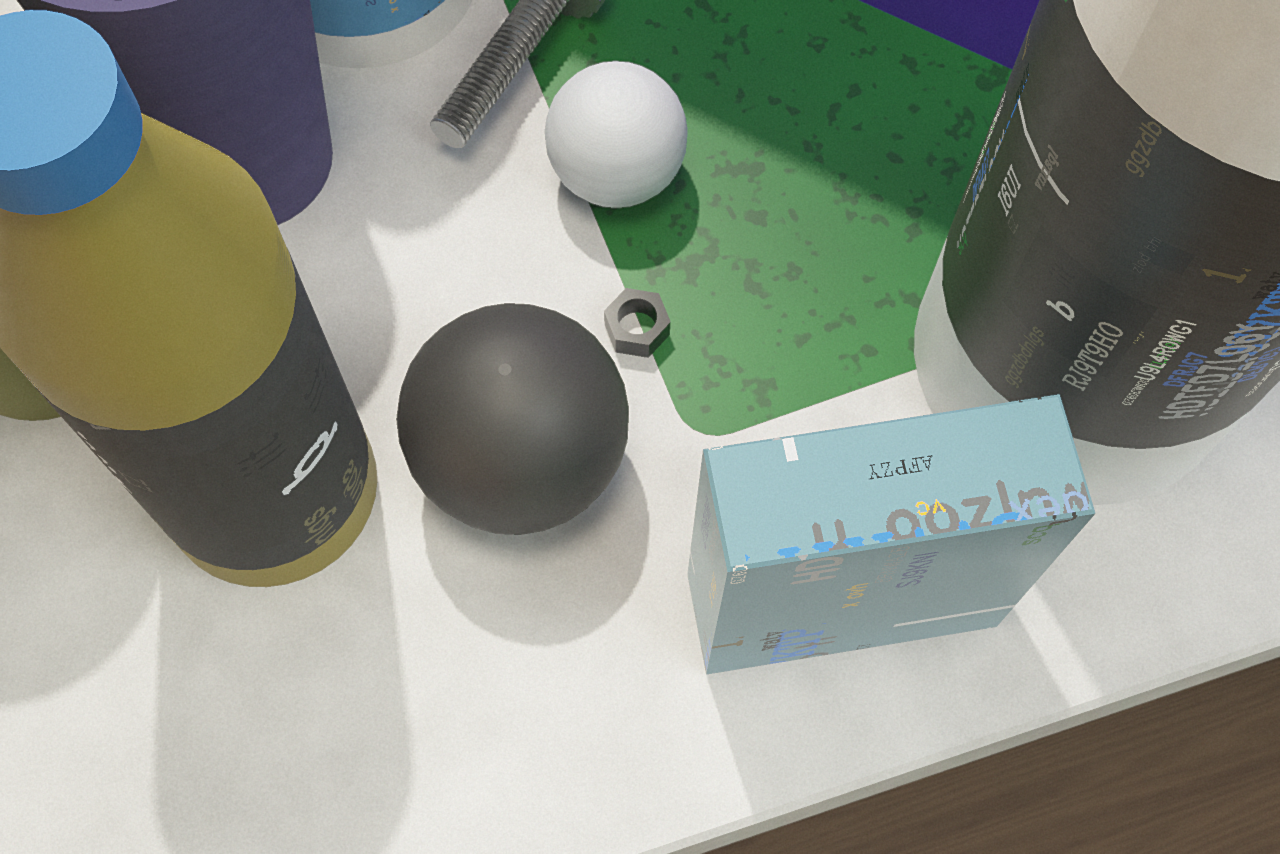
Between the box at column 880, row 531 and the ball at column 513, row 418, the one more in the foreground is the box.
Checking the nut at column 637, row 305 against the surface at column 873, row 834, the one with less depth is the nut at column 637, row 305.
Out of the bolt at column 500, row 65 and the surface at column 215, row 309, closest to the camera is the surface at column 215, row 309.
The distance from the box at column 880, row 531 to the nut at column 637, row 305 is 0.135 meters.
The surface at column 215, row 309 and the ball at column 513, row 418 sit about 0.089 meters from each other.
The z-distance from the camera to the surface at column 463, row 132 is 0.416 meters.
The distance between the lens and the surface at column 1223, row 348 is 0.303 meters.
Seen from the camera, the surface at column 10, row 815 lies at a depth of 0.358 meters.
